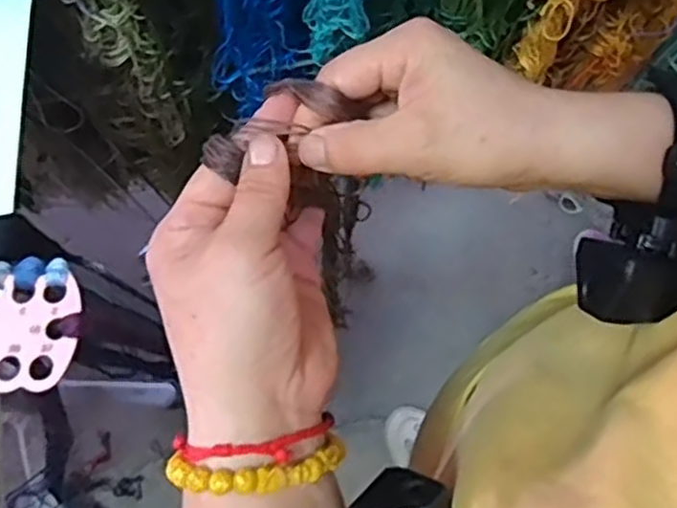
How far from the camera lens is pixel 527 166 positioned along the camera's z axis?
0.28 m

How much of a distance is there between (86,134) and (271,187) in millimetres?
447

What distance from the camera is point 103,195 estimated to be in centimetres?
86.9

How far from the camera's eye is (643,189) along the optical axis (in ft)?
0.95

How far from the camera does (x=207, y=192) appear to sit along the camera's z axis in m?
0.29

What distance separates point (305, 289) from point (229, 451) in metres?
0.08

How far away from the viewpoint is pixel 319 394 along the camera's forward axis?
290 millimetres

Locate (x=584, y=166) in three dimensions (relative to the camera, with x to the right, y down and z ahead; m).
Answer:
(0.099, -0.036, 0.281)

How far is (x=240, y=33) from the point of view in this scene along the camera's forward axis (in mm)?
529

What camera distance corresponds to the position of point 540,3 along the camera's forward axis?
55.6cm

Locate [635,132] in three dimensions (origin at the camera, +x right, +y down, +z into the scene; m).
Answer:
(0.118, -0.049, 0.276)

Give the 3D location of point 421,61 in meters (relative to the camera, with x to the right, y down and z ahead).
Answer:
(0.033, -0.077, 0.274)

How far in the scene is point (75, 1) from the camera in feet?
1.52

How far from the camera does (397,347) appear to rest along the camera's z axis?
4.415 feet
